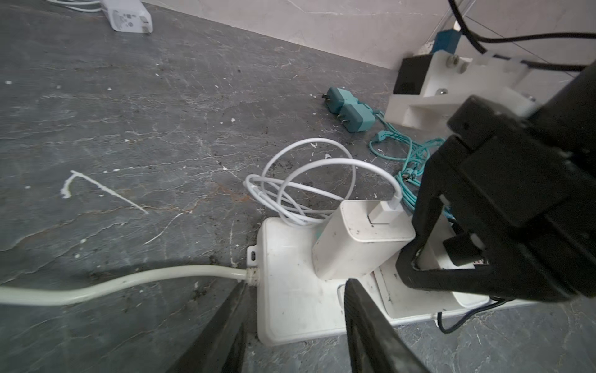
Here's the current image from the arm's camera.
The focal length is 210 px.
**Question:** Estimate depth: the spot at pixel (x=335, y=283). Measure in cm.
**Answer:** about 15.5 cm

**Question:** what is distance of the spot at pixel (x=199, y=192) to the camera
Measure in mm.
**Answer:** about 195 mm

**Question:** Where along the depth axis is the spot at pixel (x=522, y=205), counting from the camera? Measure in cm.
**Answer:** about 6.9 cm

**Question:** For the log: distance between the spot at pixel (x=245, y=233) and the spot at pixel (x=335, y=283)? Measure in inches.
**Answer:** about 3.4 in

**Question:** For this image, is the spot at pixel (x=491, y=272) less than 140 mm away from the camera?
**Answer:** yep

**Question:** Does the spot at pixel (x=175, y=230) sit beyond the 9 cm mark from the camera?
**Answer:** yep

